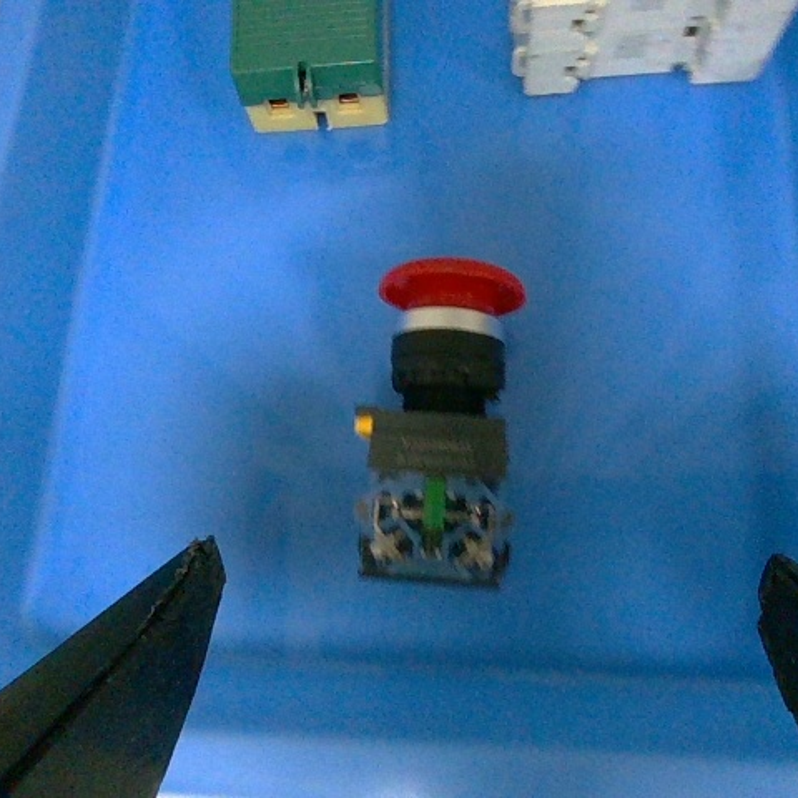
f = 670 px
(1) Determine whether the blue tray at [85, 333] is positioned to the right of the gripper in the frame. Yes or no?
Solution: no
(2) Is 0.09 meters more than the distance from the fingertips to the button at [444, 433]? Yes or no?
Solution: yes
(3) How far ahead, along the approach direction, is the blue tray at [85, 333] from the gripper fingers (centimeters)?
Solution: 10.7 centimeters
